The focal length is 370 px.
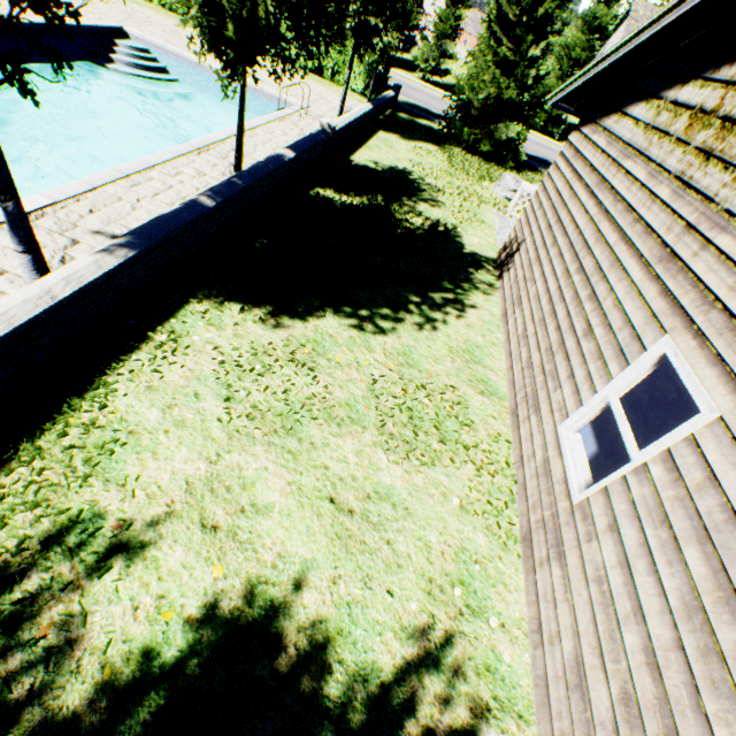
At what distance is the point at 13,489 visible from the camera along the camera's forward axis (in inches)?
127

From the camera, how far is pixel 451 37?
30875mm

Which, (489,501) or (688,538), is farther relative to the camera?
(489,501)

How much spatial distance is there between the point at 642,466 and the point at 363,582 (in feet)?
9.07

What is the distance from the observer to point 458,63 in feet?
152

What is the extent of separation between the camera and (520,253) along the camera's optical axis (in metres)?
8.46

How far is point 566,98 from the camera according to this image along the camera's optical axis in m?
8.55

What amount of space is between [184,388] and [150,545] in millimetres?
1808

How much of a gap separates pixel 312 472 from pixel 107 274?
131 inches

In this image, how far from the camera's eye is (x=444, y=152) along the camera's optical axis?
1703 centimetres

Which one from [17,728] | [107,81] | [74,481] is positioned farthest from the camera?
[107,81]

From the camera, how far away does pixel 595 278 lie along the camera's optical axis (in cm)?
507

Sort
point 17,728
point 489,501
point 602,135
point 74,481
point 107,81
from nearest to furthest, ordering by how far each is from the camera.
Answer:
point 17,728 < point 74,481 < point 489,501 < point 602,135 < point 107,81

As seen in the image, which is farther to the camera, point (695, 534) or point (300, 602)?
point (300, 602)

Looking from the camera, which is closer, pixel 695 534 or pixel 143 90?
pixel 695 534

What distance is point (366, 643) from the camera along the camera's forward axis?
10.7 ft

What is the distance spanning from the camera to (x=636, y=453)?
332cm

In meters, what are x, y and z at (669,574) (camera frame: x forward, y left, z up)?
(2.66, -2.18, -1.49)

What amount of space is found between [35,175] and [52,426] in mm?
10268

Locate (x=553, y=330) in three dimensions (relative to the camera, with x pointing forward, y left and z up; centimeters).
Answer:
(562, -284, 57)

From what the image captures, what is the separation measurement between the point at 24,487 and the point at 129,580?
1.27 metres

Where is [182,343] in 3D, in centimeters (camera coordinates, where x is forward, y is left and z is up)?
(491, 248, 33)

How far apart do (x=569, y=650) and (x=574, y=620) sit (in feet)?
0.78
